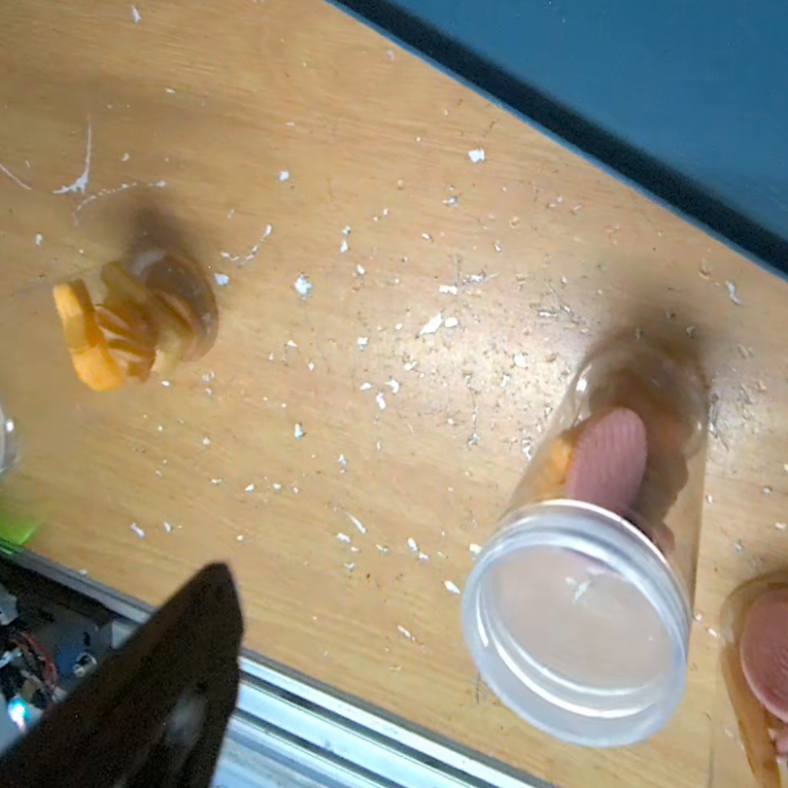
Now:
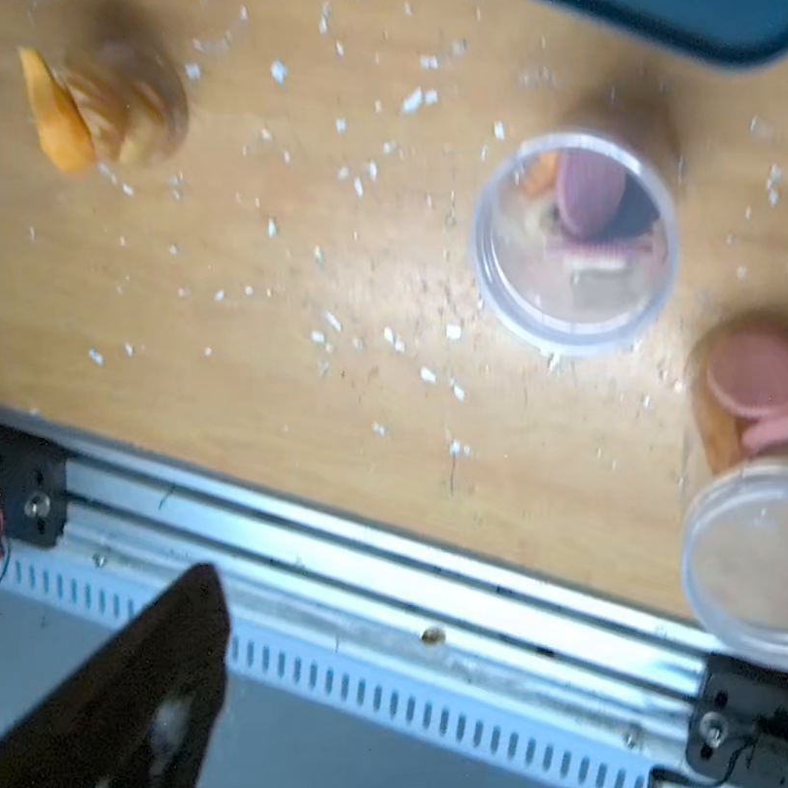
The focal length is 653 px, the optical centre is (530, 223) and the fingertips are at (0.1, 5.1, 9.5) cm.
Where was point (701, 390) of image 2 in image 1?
[732, 666]
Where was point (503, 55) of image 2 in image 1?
[524, 288]
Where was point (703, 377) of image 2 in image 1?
[736, 651]
